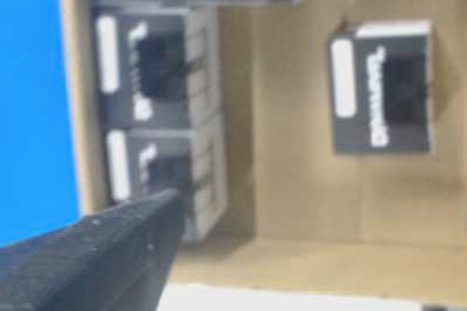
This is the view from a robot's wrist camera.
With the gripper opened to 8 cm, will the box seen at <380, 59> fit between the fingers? yes
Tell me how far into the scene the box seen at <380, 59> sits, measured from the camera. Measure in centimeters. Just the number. 36
